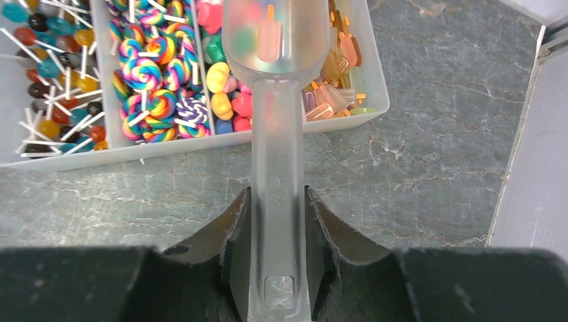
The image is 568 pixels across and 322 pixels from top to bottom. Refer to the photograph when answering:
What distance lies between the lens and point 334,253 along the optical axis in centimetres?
7.0

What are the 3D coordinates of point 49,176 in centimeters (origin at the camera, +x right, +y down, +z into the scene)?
(-19.6, 1.2, 24.1)

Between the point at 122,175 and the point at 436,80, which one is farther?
the point at 436,80

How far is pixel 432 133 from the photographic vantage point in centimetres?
30.4

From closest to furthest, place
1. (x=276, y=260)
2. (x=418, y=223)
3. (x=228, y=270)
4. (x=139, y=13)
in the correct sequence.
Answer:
(x=228, y=270), (x=276, y=260), (x=139, y=13), (x=418, y=223)

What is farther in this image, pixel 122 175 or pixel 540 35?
pixel 540 35

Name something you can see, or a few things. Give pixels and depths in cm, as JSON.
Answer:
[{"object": "divided tray", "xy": [168, 149], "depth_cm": 22.6}, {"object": "translucent scoop", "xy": [277, 127], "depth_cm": 13.7}]

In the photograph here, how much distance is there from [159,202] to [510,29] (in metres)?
0.43

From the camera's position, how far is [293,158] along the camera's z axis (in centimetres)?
13.4

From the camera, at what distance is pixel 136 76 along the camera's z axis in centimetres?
22.0

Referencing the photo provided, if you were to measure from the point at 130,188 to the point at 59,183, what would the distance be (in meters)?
0.06

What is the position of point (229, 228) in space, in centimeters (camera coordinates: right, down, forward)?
(-1.7, 2.1, 9.2)

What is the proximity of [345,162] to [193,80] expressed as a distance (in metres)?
0.16

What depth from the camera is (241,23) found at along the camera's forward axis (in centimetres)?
14.6

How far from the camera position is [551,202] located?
309 millimetres

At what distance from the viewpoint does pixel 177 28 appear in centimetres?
23.6

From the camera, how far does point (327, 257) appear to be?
0.07 metres

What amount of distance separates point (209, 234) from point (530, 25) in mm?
445
